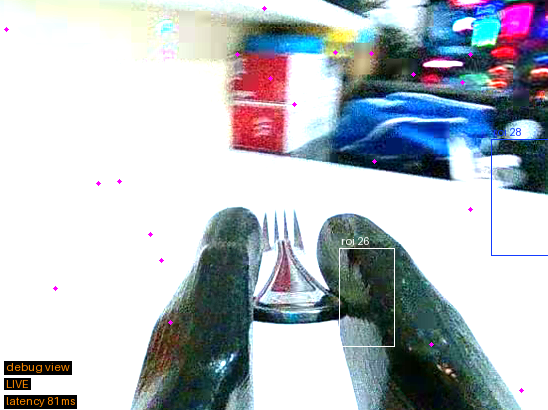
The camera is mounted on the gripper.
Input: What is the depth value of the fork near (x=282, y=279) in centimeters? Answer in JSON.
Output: {"result_cm": 9.9}
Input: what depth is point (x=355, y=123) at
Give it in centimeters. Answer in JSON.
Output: {"result_cm": 83.6}
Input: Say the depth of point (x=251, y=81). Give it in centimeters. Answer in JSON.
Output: {"result_cm": 84.0}
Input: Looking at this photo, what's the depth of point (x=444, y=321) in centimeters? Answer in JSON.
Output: {"result_cm": 6.3}
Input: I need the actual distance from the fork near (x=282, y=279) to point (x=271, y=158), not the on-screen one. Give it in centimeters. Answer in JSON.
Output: {"result_cm": 70.3}
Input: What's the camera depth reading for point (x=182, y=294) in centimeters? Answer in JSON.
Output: {"result_cm": 6.7}
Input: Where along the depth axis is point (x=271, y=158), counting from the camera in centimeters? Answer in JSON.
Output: {"result_cm": 79.3}
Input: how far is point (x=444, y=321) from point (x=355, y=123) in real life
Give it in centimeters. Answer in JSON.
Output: {"result_cm": 80.8}
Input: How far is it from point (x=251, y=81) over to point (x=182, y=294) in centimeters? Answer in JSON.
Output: {"result_cm": 82.1}
